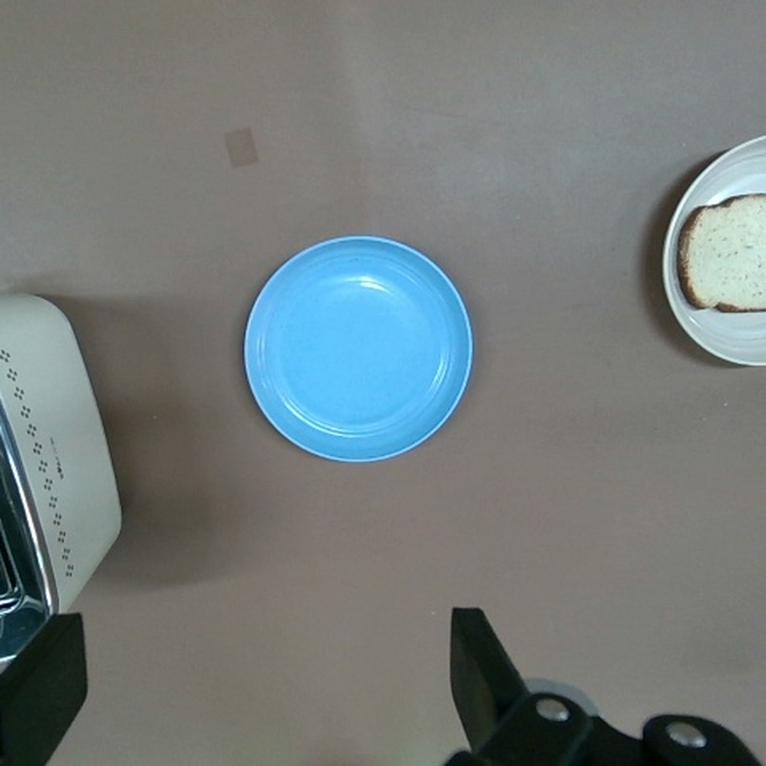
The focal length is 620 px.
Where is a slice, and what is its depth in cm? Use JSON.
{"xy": [747, 248], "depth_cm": 53.8}
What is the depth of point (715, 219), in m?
0.535
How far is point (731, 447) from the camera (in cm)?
59.1
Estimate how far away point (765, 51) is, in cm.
52.4
